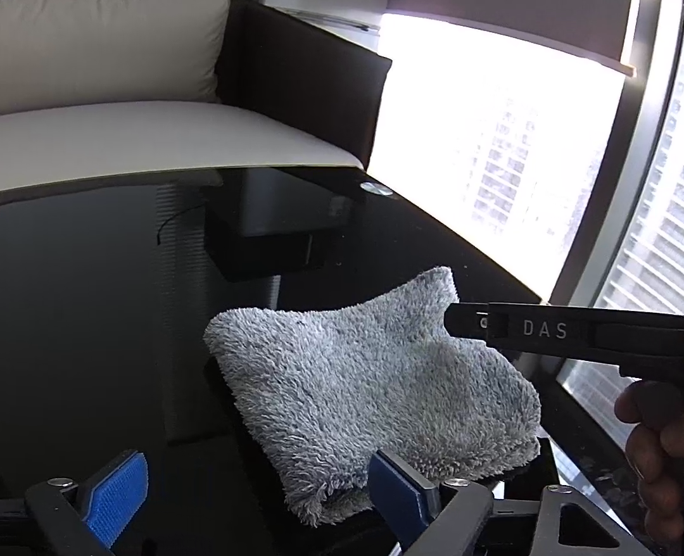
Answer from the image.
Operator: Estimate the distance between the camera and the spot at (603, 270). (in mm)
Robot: Looks like 1149 millimetres.
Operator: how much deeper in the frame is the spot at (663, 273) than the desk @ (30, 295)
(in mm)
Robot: Estimated 772 millimetres.
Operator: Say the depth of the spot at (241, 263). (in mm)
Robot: 341 millimetres or so.
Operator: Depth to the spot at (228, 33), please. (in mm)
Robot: Its depth is about 1178 millimetres.
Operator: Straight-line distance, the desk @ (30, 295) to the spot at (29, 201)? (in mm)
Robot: Approximately 178 millimetres.
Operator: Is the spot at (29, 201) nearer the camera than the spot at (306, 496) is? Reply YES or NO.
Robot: NO.
